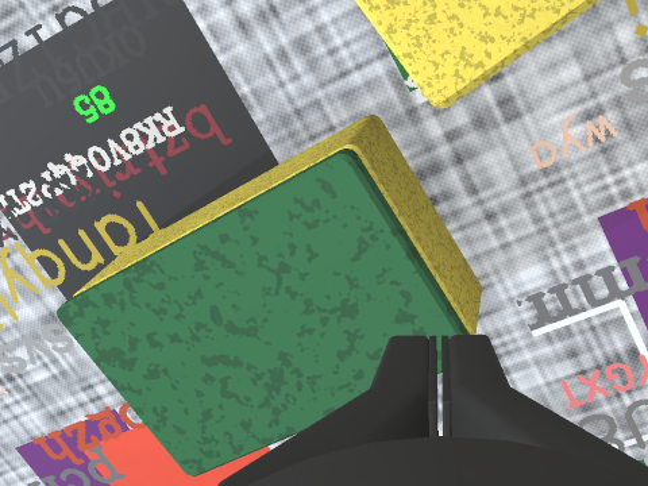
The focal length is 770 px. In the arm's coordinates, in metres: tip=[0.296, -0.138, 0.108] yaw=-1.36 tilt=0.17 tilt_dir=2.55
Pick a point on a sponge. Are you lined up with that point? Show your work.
Sponge: at (276, 299)
Spot straight below the gripper: (475, 199)
Gap right in the image ≈ -0.045 m
Gap up in the image ≈ -0.013 m
Image right, in the arm's axes = (cos(yaw), sin(yaw)) = (cos(-1.36), sin(-1.36)) = (0.209, -0.978)
Image up, in the arm's axes = (-sin(yaw), cos(yaw)) = (0.978, 0.209)
Move = gap right × image right + gap up × image up = -0.045 × (0.209, -0.978) + (-0.013) × (0.978, 0.209) = (-0.022, 0.041) m
Target = tip + move = (0.296, -0.138) + (-0.022, 0.041) = (0.274, -0.097) m
Distance to move = √((-0.022)² + 0.041²) = 0.047 m
Lined up (within 0.02 m)? 0.047 ≥ 0.02, so no
